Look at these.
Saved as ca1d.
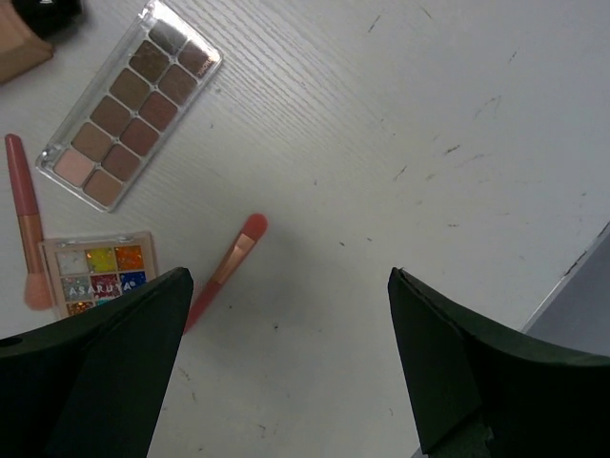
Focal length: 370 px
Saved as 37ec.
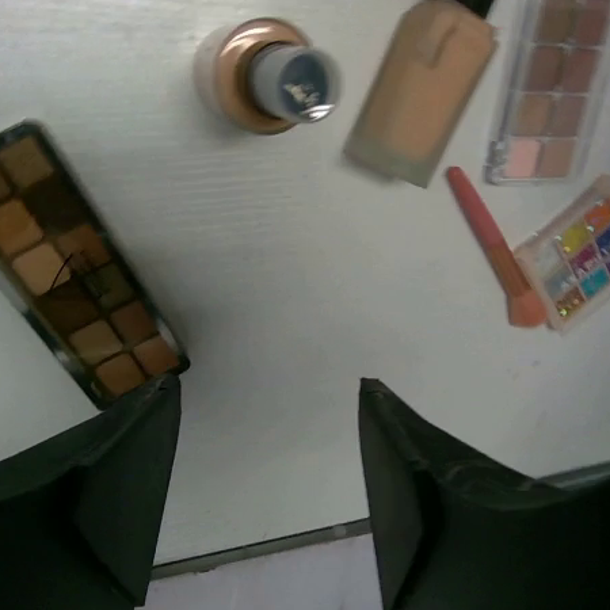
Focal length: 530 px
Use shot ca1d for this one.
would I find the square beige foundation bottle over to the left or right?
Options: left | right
left
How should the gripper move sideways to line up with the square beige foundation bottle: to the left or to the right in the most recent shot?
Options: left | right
right
